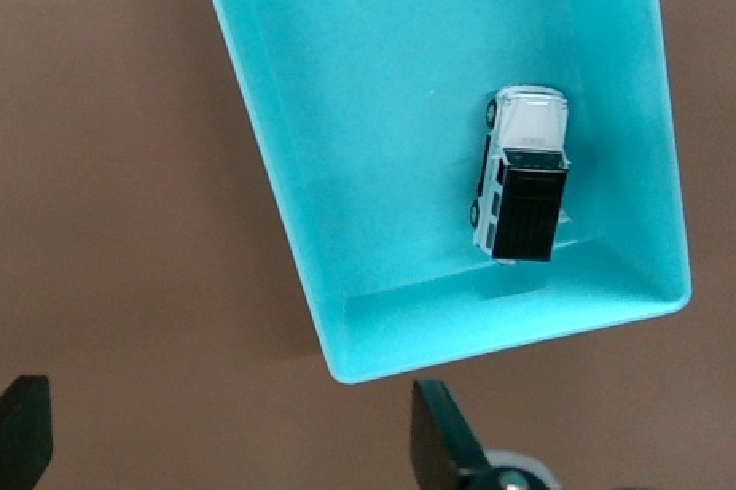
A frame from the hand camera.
Query: Is the toy near x=516, y=206 left or right of the gripper, and by how much?
A: 0.182 m to the right
B: 0.182 m to the left
Result: A
Query: Would moving the gripper 0.2 m in its pointing direction leave it still before the toy near x=516, y=206?
A: No
B: Yes
Result: B
